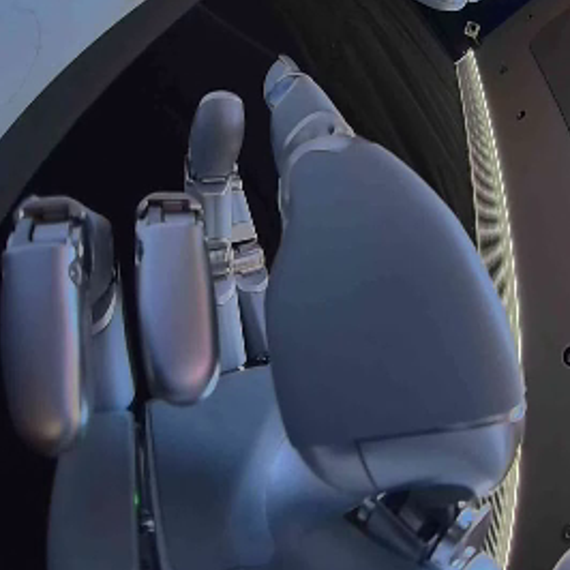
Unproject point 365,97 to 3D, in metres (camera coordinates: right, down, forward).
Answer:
(0.344, -0.622, 1.071)

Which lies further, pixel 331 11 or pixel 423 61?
pixel 423 61

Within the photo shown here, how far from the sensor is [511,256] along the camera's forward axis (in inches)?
52.46

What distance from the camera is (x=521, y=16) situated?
5.080ft

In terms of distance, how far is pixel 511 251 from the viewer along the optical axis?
134.3 centimetres

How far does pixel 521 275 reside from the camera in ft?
4.127

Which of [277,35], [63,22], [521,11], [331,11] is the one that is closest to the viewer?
[63,22]

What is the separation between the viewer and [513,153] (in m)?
1.462

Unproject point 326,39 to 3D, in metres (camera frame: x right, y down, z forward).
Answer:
(0.172, -0.789, 0.977)

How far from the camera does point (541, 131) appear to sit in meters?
1.305

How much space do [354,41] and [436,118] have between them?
0.745m

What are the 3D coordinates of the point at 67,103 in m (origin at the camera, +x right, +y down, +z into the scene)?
(-0.228, -0.134, 0.221)

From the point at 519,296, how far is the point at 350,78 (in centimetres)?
125.4

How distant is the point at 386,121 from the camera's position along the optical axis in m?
1.139

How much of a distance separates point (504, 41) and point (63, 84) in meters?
3.012

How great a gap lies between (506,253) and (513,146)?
0.660 meters

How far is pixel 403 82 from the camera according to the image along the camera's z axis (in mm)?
1335

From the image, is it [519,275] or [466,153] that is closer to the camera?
[519,275]

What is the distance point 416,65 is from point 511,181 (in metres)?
0.872

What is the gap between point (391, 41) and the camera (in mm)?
1373

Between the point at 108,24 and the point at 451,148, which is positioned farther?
the point at 451,148

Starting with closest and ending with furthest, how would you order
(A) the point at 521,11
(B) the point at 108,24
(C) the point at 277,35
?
1. (B) the point at 108,24
2. (C) the point at 277,35
3. (A) the point at 521,11

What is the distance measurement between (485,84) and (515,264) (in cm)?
137.8
